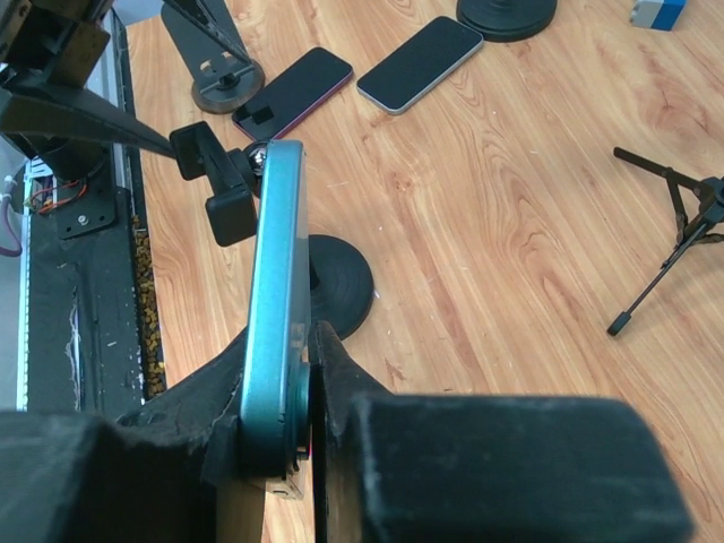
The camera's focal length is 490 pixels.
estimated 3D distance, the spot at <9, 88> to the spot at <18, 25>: 2.9 cm
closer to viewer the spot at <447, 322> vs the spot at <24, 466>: the spot at <24, 466>
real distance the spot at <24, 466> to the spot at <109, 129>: 27.9 cm
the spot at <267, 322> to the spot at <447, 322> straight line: 36.6 cm
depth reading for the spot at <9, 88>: 21.4 cm
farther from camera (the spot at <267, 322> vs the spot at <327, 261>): the spot at <327, 261>
